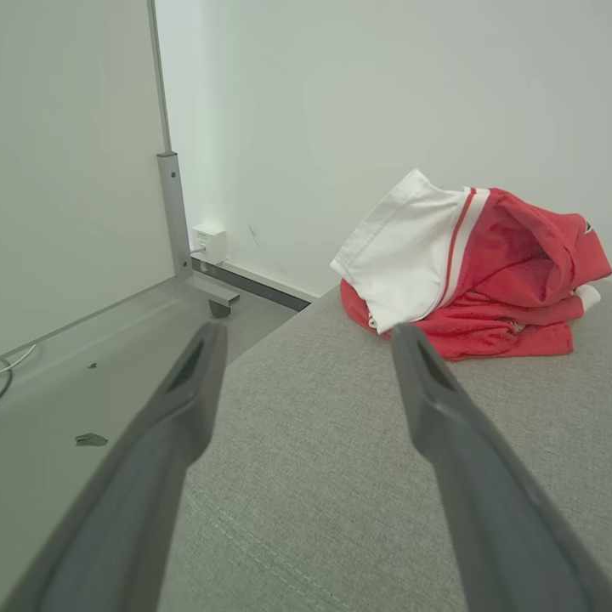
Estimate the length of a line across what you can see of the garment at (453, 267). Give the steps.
Actual size ≈ 21.0 cm
Endpoints: (352, 234), (585, 310)
Size in the image = √((585 - 352)² + (310 - 234)²) = 245 px
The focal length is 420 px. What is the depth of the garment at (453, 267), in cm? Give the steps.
Distance = focal length · actual size / size in the image = 420 · 21.0 / 245 = 36.0 cm
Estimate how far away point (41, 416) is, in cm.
76.9
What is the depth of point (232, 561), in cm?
23.7
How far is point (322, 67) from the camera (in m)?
0.781
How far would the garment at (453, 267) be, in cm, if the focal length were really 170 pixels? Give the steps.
Distance = focal length · actual size / size in the image = 170 · 21.0 / 245 = 14.6 cm
